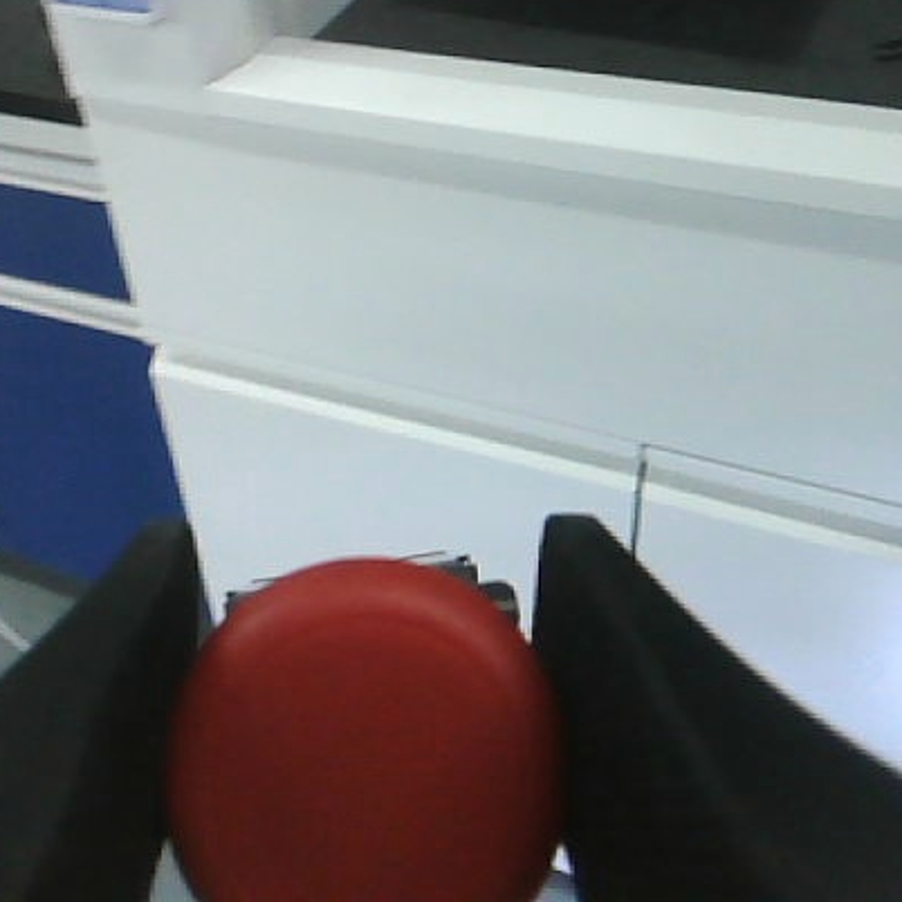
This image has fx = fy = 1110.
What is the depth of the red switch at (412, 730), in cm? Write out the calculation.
Actual size ≈ 2.9 cm
Endpoints: (173, 730), (555, 730)
Size in pixels = 555 − 173 = 382 px
Distance from the camera = focal length × actual size ÷ size in pixels = 1110 × 2.9 ÷ 382 = 8.4 cm
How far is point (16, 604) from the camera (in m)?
1.45
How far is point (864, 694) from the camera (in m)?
0.74
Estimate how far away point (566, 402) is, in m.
0.69
